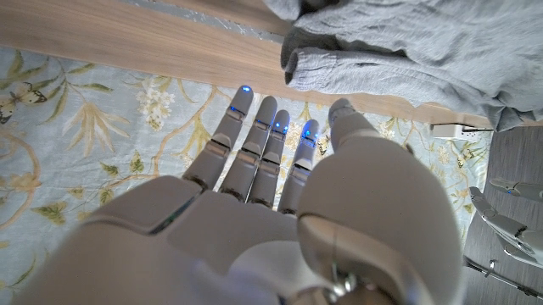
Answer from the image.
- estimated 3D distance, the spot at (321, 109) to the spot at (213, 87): 301 millimetres
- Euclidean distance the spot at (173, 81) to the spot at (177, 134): 108 millimetres
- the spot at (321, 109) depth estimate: 549 millimetres
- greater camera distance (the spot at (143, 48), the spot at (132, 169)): The spot at (132, 169)
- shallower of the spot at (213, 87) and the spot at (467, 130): The spot at (213, 87)
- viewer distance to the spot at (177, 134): 435 millimetres
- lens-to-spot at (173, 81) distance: 423 millimetres
